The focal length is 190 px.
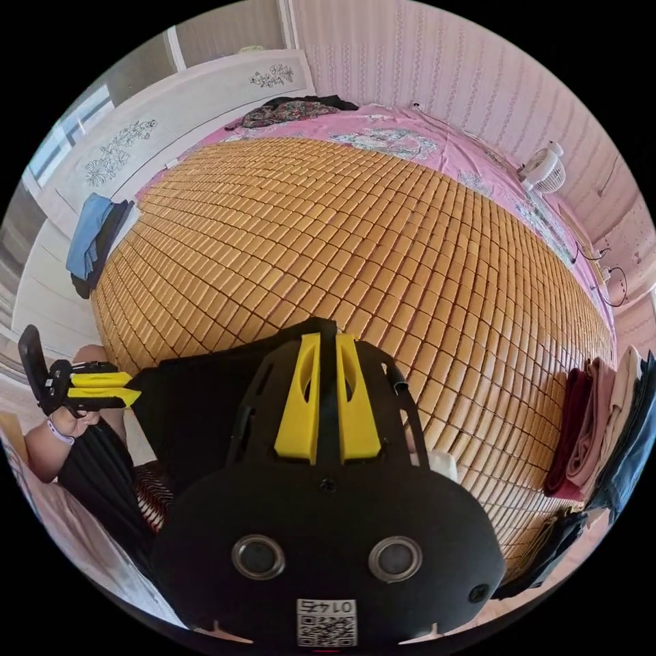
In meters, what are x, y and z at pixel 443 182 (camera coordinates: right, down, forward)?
(0.252, -0.334, 0.296)

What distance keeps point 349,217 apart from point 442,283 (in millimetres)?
172

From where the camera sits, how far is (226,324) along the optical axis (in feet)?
0.727

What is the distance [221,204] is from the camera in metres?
0.296

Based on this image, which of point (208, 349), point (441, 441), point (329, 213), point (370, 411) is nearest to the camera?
point (370, 411)

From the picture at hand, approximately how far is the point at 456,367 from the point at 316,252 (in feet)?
0.758

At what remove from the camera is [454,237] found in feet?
0.813

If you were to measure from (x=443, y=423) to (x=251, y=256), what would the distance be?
0.327 metres

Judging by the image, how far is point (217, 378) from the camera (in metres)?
0.192

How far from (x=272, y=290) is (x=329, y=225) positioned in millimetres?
136

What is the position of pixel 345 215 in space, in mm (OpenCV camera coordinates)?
(25, -189, 270)

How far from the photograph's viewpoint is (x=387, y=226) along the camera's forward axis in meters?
0.261

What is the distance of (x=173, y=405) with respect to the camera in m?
0.185

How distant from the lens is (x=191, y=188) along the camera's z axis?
342 millimetres

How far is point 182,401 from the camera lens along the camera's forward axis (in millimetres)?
186

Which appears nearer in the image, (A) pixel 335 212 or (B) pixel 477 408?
(B) pixel 477 408

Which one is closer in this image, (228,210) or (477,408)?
(477,408)

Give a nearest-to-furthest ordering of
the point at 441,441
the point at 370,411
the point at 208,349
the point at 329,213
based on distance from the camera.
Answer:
the point at 370,411
the point at 441,441
the point at 208,349
the point at 329,213

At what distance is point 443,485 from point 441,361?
180mm

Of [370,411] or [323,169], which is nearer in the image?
[370,411]

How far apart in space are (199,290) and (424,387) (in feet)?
1.049

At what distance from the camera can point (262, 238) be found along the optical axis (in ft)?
0.856

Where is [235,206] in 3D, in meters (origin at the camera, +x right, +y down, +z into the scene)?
(-0.178, -0.242, 0.290)
